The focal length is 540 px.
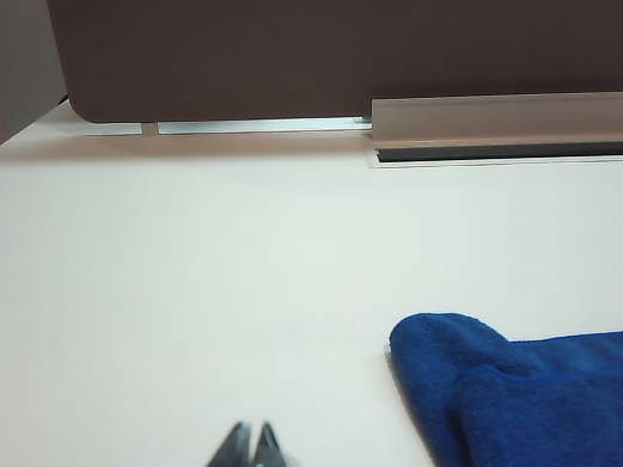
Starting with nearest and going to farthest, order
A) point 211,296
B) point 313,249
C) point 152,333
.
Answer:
point 152,333, point 211,296, point 313,249

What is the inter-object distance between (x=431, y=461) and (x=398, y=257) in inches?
8.20

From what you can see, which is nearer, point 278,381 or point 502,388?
point 502,388

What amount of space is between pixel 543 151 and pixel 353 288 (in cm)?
40.3

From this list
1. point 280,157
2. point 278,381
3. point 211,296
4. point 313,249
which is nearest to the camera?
point 278,381

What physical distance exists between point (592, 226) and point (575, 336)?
0.611 ft

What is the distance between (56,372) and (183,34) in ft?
1.660

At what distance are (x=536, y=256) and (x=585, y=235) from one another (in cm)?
6.4

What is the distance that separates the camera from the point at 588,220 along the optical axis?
0.518 metres

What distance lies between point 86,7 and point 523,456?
70.3 cm

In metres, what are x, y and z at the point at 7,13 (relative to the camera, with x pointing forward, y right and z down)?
(2.017, -1.134, -0.822)

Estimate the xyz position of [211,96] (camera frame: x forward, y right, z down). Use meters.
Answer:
(0.759, -0.141, -0.193)

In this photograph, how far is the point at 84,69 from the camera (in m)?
0.740

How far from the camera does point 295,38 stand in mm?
715

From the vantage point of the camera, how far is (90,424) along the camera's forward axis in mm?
310

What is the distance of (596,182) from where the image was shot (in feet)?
1.968

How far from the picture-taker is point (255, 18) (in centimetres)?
70.1

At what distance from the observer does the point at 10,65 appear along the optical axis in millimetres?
2136

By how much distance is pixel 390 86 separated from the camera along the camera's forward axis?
747 mm

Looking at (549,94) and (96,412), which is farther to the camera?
(549,94)

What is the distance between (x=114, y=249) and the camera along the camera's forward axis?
1.610 feet

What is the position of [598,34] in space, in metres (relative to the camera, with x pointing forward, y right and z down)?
(0.709, 0.373, -0.260)
